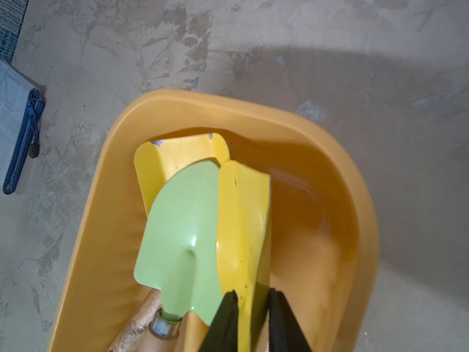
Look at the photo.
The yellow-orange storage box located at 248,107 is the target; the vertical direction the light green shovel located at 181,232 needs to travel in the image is up.
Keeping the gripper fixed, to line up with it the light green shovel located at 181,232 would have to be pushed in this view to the right.
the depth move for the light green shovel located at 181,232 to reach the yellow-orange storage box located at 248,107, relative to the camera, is closer
